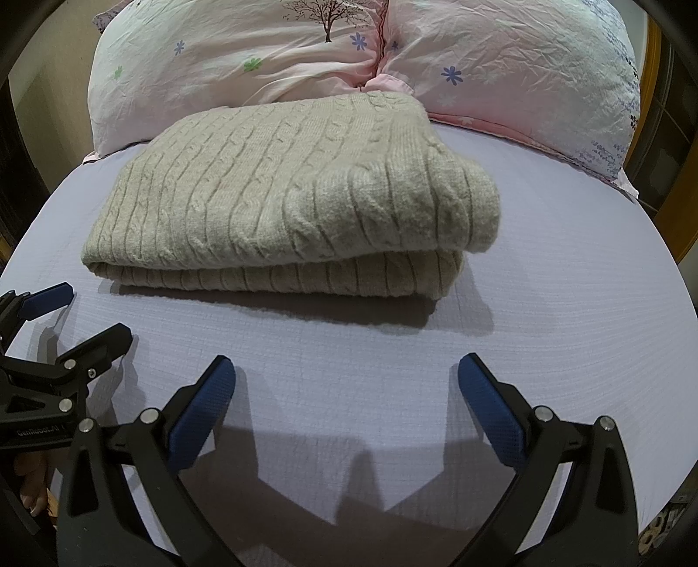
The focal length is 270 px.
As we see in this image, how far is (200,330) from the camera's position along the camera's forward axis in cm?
12.4

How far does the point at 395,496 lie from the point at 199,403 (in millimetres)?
83

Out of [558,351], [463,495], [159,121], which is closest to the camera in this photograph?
[463,495]

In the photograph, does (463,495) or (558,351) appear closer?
(463,495)

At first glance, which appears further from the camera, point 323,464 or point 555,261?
point 555,261

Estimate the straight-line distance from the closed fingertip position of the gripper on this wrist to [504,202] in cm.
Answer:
17.2

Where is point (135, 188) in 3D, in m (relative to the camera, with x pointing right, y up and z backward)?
(-0.117, 0.057, -0.114)

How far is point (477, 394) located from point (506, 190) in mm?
181

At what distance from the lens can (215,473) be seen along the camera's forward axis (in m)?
0.085

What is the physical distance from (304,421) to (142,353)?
98 mm

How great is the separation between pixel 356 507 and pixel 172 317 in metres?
0.131

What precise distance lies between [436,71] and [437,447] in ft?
1.098

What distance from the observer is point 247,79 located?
8.57 inches

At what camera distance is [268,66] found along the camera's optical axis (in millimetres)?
211

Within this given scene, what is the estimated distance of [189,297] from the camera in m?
0.135

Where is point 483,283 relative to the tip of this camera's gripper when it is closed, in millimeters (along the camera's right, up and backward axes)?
(80, 38, -3)

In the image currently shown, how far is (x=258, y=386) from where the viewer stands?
0.108 m

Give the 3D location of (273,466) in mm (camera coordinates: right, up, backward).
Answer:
(-26, -74, -88)

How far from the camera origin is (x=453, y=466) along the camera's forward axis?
8.4 centimetres

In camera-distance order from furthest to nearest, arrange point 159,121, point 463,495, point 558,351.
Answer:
point 159,121 > point 558,351 > point 463,495

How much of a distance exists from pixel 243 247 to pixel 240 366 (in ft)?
0.180

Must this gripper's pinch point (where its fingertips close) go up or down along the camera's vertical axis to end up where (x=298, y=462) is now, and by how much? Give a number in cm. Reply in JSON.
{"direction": "down", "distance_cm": 3.5}

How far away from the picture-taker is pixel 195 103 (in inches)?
9.13

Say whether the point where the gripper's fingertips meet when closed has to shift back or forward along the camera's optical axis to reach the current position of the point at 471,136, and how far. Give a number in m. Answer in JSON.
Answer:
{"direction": "forward", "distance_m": 0.117}

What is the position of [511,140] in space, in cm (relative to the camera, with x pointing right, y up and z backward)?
(22.8, 19.0, -25.3)

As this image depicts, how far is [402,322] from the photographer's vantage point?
0.122 m

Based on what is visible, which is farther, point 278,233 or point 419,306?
point 419,306
